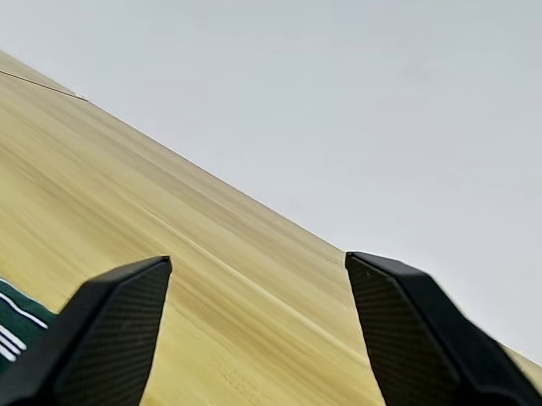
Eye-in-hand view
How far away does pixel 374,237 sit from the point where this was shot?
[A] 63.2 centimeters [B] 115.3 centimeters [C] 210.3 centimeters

[A]

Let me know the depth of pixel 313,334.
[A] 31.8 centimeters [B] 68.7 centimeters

[A]

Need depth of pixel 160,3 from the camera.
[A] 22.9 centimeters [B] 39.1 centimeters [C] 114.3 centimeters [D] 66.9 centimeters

[D]

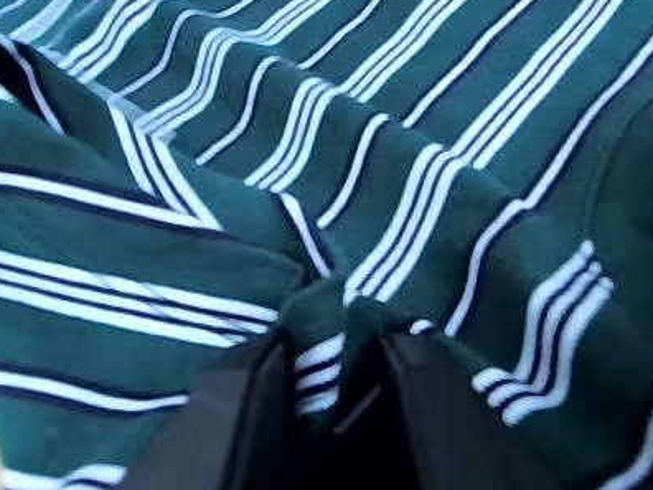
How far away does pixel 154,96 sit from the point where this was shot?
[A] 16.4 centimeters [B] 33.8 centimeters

[A]

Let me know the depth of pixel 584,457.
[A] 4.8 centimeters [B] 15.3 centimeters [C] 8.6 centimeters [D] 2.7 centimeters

[C]

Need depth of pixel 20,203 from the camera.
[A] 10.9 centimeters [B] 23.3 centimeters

[A]

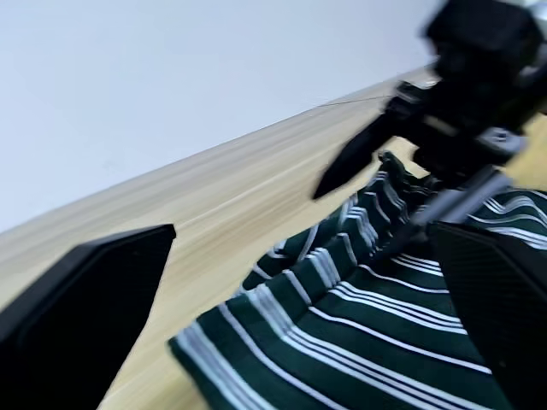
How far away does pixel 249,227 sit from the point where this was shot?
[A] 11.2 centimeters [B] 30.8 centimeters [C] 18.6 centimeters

[B]

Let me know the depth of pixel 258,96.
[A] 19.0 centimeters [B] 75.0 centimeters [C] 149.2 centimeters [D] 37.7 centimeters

[B]

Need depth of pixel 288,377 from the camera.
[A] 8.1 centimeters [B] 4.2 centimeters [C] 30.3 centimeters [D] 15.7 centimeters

[D]

